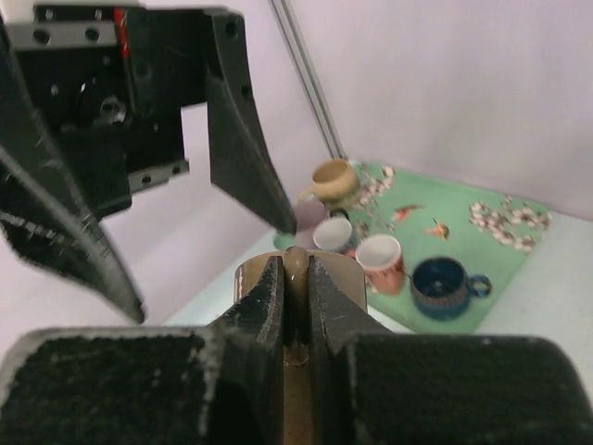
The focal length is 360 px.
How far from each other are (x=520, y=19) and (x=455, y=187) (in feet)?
1.04

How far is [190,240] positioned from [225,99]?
0.66 m

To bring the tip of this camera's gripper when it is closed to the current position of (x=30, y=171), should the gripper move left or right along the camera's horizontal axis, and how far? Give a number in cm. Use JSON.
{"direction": "left", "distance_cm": 9.9}

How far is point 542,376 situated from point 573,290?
57.7 cm

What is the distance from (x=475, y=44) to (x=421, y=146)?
0.795 feet

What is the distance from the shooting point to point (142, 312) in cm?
14.3

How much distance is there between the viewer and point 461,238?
616mm

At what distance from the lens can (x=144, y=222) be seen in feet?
2.40

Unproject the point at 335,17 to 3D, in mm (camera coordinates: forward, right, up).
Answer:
(673, 66, 388)

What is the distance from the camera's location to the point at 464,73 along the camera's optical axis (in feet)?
1.82

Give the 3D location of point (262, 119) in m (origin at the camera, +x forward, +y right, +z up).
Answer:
(0.821, -0.086, 0.239)

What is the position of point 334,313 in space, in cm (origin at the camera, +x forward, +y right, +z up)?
(8.8, 0.8, -2.2)

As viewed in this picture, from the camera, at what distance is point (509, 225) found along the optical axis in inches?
23.55

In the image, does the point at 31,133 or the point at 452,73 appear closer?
the point at 31,133

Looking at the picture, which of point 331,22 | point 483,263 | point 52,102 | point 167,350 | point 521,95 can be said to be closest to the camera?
point 167,350

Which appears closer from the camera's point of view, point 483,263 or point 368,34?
point 483,263

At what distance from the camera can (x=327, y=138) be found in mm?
936

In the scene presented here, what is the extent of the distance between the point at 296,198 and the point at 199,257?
11.35 inches

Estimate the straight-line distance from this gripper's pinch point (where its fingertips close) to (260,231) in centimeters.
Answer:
77.5

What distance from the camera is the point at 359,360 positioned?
33 mm

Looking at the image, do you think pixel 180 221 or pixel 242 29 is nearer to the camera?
pixel 242 29

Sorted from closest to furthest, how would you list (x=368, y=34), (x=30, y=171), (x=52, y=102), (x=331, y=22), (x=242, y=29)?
(x=30, y=171), (x=52, y=102), (x=242, y=29), (x=368, y=34), (x=331, y=22)

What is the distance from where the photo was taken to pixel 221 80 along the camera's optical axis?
189 mm

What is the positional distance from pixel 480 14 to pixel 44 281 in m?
0.83

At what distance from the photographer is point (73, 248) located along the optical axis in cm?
15.0

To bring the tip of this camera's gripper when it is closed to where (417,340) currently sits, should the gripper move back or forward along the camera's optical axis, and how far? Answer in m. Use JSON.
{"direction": "back", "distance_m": 0.116}

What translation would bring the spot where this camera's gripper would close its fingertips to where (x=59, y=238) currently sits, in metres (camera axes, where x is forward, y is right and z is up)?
(0.004, -0.102, 0.011)
